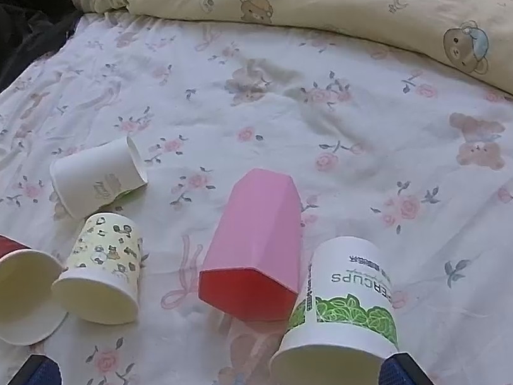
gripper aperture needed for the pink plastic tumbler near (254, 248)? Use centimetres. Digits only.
5.9
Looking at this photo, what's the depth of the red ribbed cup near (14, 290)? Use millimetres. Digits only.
304
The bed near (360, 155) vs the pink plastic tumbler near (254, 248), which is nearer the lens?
pink plastic tumbler
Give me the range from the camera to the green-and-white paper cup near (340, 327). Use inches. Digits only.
7.0
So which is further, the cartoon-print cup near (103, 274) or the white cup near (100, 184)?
white cup
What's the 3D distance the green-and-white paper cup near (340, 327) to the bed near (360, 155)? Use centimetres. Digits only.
18.9
